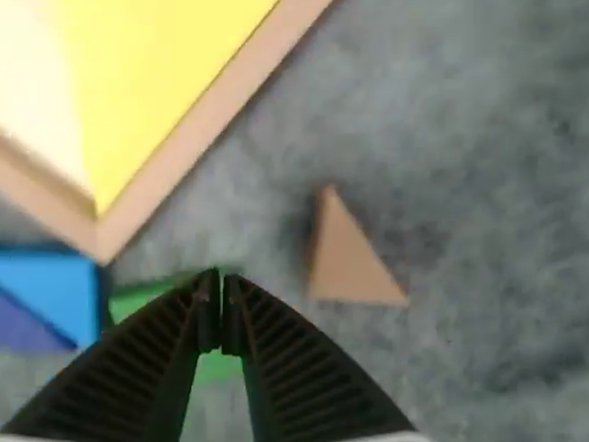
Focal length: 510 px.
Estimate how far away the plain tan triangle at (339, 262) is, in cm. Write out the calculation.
Actual size ≈ 2.0 cm
Opposite edges: (309, 283), (369, 244)
Apparent size = √((369 - 309)² + (283 - 244)²) = 72 px
Depth = focal length · actual size / apparent size = 510 · 2.0 / 72 = 14.2 cm
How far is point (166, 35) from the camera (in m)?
0.131
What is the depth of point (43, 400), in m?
0.084
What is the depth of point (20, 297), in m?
0.147
